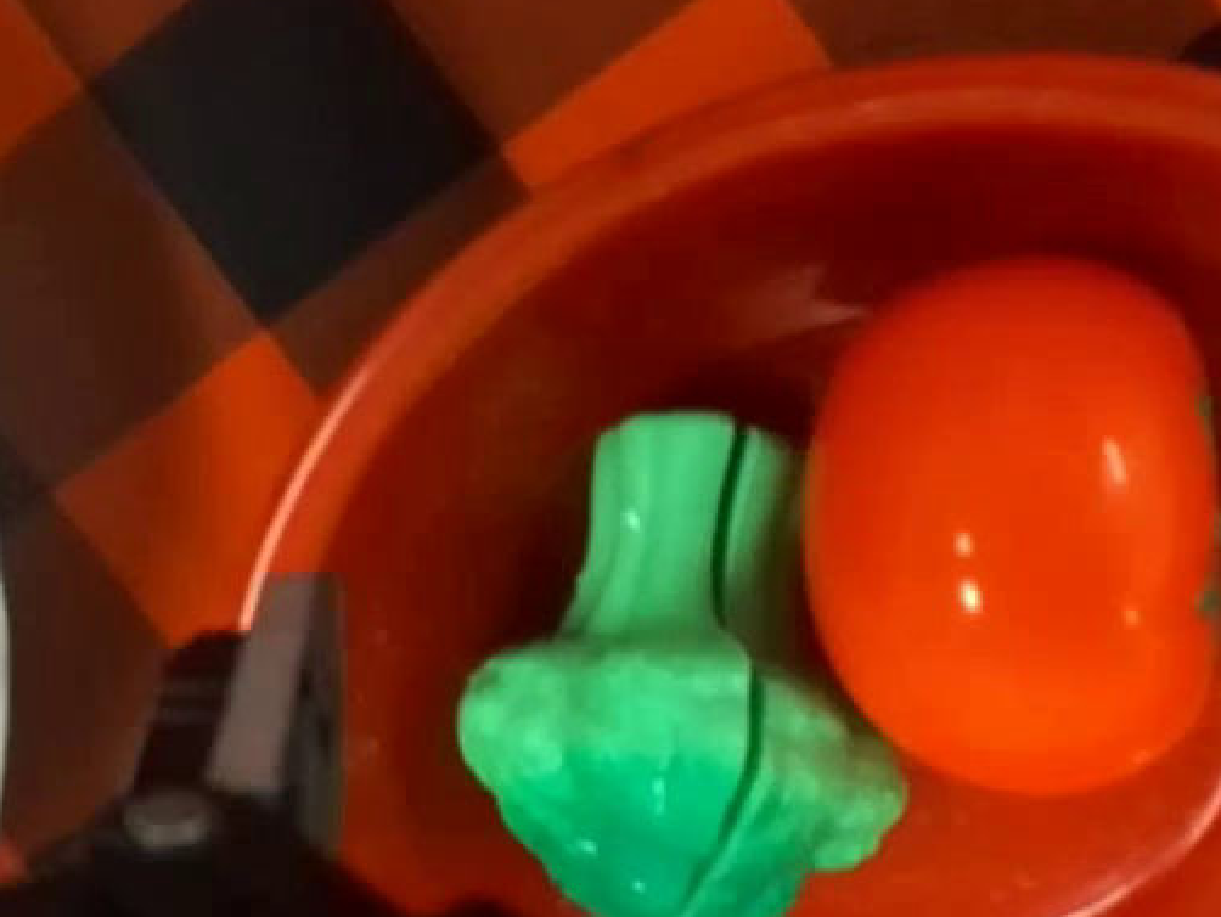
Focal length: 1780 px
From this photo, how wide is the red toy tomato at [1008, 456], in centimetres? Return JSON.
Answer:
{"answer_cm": 4.2}
